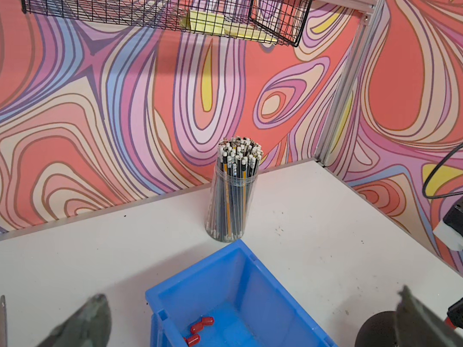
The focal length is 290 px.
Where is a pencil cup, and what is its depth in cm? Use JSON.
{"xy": [231, 190], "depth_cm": 52.1}
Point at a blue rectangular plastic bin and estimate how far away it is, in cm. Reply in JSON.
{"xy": [263, 340], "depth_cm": 43.0}
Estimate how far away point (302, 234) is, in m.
0.644
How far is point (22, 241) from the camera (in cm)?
49.4
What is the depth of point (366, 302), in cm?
52.7
